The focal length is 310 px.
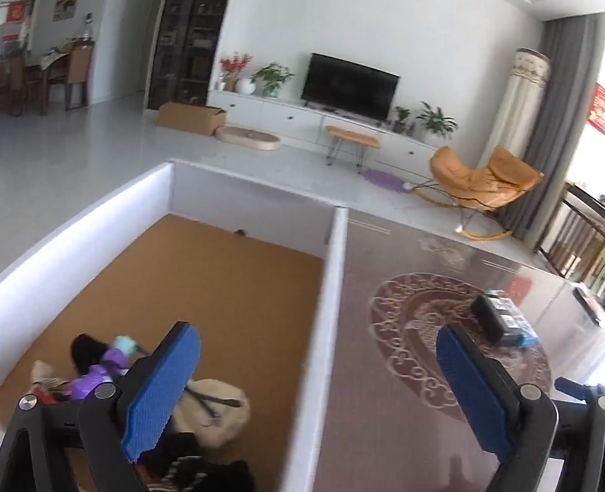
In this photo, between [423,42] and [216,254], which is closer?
[216,254]

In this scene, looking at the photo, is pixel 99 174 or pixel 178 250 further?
pixel 99 174

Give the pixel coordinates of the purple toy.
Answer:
[97,372]

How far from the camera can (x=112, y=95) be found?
327.4 centimetres

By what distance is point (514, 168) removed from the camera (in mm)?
2054

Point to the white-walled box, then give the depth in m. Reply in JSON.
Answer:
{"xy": [331, 318], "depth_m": 0.271}

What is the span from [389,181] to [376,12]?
1.723 m

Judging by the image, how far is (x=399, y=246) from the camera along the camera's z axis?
1.996 feet

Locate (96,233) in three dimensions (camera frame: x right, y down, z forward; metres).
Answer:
(-0.257, -0.014, 0.323)

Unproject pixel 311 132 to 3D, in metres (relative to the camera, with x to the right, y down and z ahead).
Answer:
(0.084, -1.084, 2.821)

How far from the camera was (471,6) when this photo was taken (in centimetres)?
205.3

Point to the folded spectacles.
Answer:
(209, 399)

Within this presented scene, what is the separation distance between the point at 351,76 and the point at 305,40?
0.598 m

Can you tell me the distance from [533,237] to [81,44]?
5340 millimetres

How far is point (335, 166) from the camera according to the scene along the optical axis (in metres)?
2.678

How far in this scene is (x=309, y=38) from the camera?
2.547 m

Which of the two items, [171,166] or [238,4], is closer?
[171,166]

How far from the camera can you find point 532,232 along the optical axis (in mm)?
2197

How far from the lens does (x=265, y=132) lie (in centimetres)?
289.7

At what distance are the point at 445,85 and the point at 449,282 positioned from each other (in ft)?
9.260
